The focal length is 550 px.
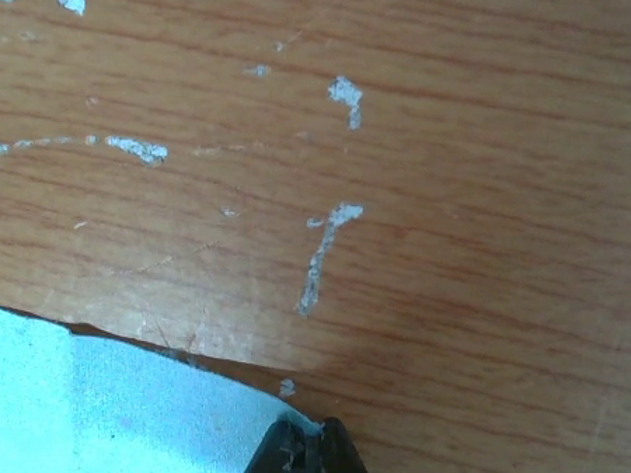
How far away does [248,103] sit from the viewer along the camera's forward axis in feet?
0.275

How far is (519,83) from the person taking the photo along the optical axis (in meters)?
0.077

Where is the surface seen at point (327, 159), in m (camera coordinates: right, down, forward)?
(0.002, -0.012, 0.084)

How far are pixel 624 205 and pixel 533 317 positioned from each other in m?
0.020

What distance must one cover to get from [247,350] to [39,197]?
0.045 meters

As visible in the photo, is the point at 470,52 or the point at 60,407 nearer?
the point at 470,52

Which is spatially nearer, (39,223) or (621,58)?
(621,58)

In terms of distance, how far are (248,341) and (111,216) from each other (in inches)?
1.24

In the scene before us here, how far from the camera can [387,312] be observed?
8.8 centimetres

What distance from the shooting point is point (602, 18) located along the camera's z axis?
0.241 feet

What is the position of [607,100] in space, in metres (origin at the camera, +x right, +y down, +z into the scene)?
(0.039, -0.018, 0.076)

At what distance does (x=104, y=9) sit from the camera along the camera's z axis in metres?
0.084

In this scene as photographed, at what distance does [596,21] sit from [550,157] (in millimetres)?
18

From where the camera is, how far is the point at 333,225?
8.6 centimetres

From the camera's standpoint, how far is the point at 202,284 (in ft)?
0.302

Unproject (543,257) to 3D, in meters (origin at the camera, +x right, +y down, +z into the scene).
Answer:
(0.034, 0.003, 0.082)

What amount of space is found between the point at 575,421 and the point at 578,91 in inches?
1.99

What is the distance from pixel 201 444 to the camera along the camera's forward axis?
0.323ft

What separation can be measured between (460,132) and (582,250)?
2.5 centimetres

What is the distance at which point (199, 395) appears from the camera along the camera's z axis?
0.096m
